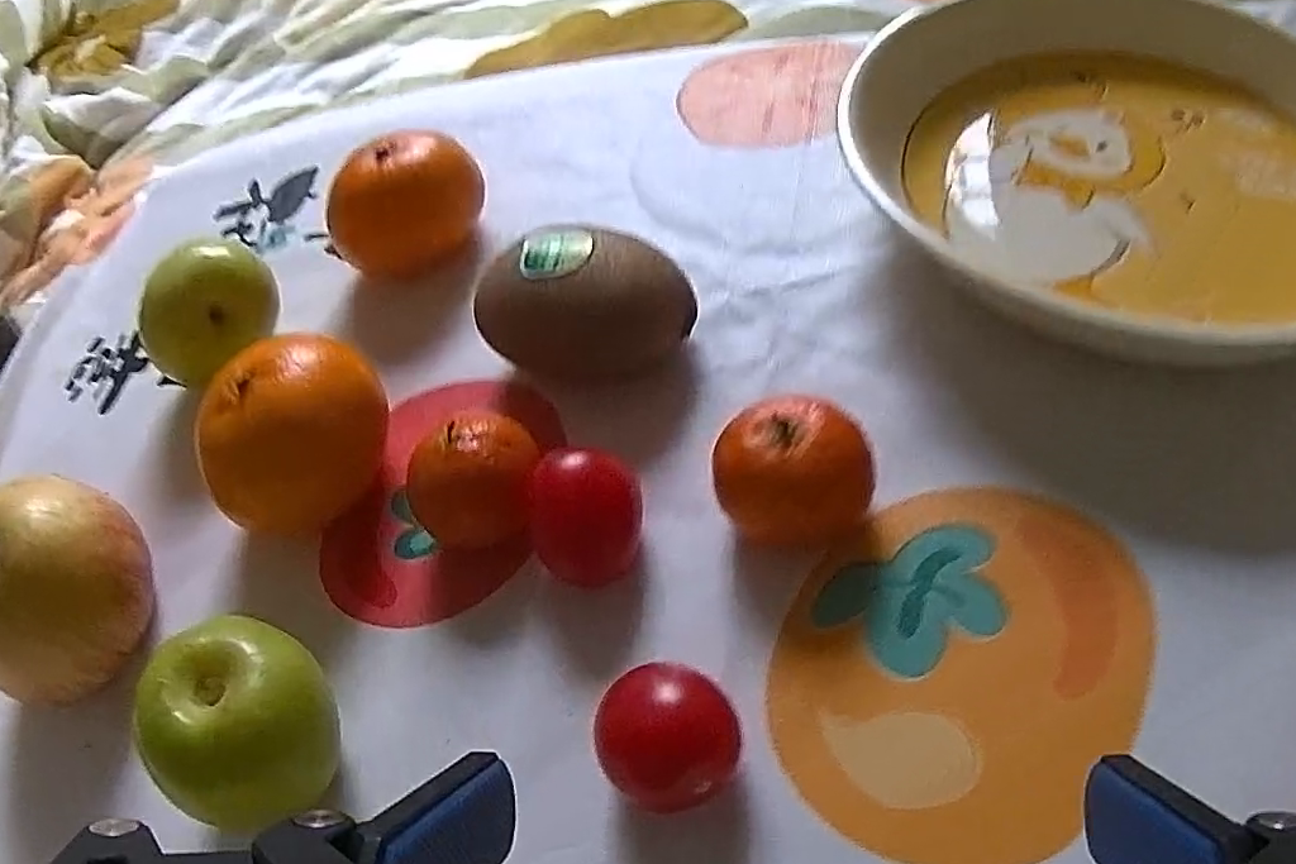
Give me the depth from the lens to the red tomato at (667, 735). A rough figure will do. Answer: 19 centimetres
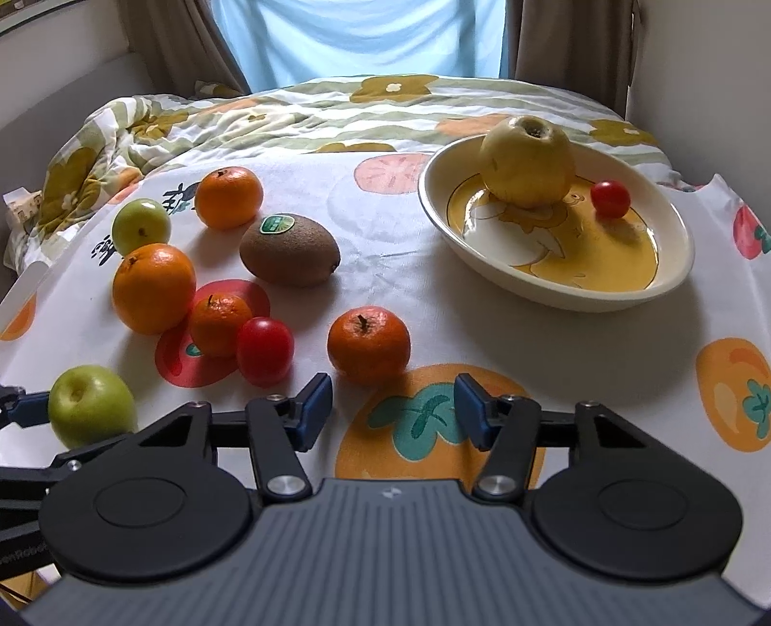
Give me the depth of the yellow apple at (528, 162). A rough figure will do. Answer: 21 centimetres
